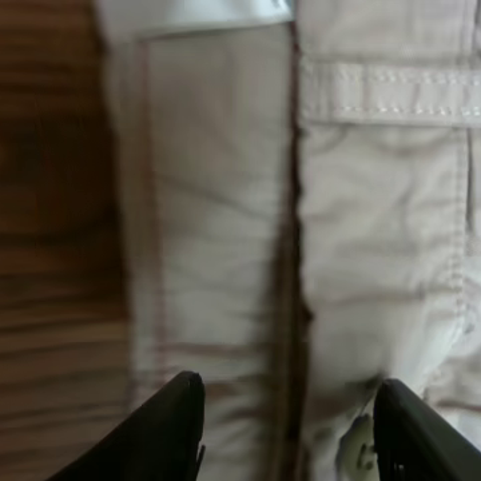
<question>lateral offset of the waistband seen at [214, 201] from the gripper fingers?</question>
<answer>left by 1.9 centimeters</answer>
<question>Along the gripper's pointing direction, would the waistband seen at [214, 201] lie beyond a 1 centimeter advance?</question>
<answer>yes</answer>
